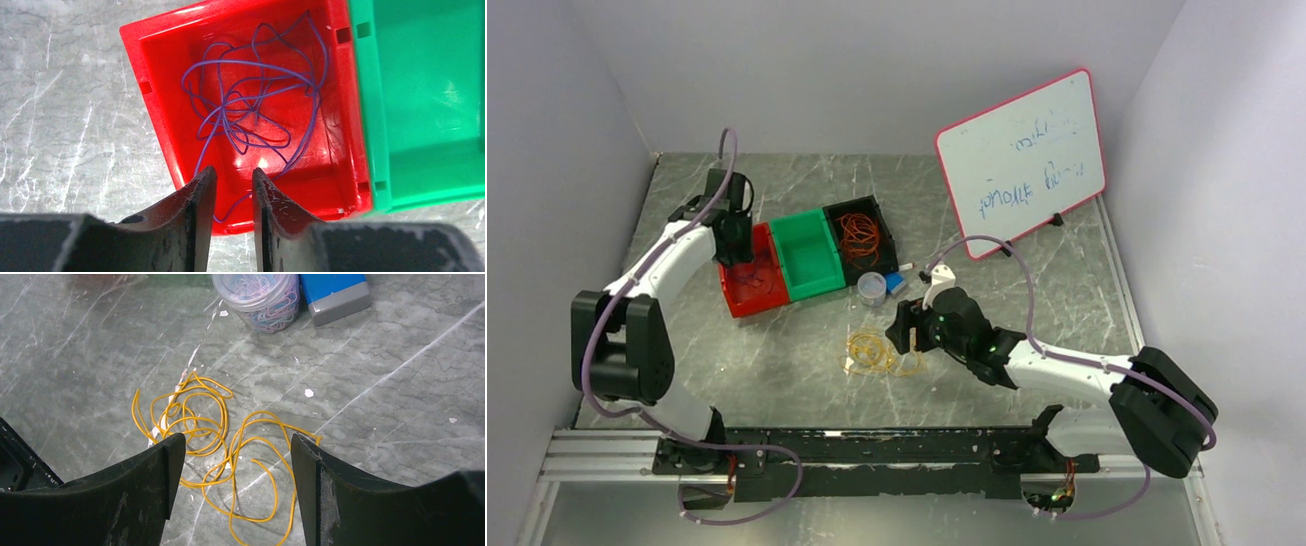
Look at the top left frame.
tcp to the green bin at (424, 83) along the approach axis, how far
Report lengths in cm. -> 8.5 centimeters
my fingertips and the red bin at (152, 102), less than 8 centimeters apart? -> Yep
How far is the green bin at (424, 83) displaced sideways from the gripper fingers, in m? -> 0.148 meters to the right
